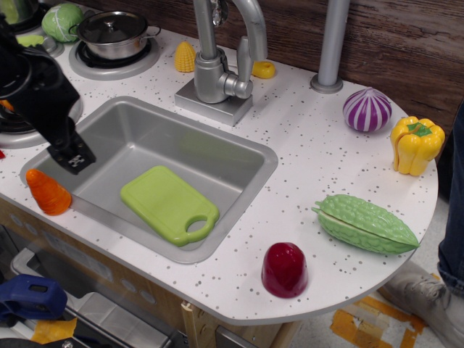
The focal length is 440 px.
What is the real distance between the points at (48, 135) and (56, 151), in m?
0.016
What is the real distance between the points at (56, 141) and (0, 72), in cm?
6.5
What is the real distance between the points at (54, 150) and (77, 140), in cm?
2.1
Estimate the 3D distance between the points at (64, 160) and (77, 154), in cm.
1.7
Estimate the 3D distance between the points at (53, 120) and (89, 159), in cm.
5.8
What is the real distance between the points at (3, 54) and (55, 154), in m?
0.090
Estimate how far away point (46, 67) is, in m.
0.330
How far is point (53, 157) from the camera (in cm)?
36.4
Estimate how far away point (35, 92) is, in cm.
34.0
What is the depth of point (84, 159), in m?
0.404
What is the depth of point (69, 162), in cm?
38.0
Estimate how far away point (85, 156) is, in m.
0.402
